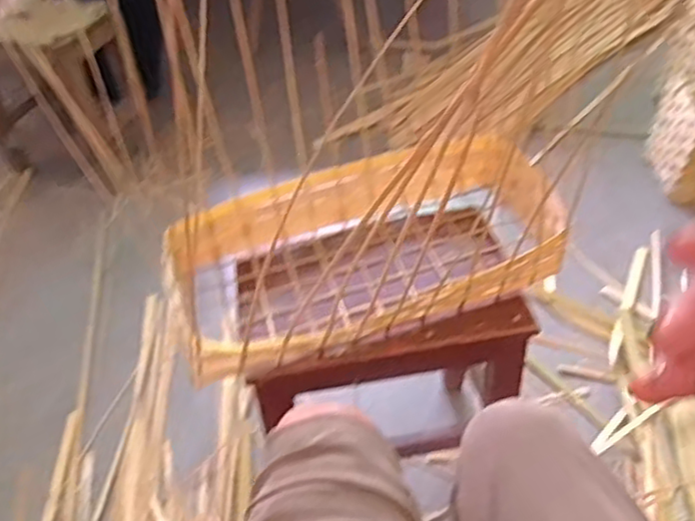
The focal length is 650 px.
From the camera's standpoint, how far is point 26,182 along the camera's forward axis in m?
1.496

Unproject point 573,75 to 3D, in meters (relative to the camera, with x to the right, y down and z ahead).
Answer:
(0.693, -0.567, 1.985)

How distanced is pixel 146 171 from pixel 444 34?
3.107 ft

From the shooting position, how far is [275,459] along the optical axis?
1.514 feet

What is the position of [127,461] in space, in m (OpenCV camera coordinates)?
(-0.349, 0.319, 1.028)

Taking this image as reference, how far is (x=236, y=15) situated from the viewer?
80.55 inches

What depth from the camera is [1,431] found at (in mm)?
1064

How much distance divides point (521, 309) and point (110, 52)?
1.125 meters

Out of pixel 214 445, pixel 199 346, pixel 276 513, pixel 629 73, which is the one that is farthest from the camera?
pixel 629 73

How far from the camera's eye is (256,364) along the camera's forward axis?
648 mm

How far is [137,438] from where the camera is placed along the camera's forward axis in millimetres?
1054

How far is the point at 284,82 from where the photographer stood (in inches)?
90.93

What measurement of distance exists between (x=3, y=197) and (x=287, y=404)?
109.5cm

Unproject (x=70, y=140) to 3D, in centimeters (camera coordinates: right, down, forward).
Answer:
(-61.5, -26.7, 143.8)

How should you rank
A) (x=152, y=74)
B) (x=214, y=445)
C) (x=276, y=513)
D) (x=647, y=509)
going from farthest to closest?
(x=152, y=74) → (x=214, y=445) → (x=647, y=509) → (x=276, y=513)

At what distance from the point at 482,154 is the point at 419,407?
1.669ft

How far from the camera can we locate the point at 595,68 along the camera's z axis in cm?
193.0

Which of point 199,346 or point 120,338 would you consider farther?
point 120,338

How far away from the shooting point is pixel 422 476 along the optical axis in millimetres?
1008

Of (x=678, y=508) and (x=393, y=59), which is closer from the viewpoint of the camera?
(x=678, y=508)

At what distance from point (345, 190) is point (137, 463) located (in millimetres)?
562

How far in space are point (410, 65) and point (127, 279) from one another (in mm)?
1062

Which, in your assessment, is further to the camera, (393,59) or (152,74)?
(393,59)
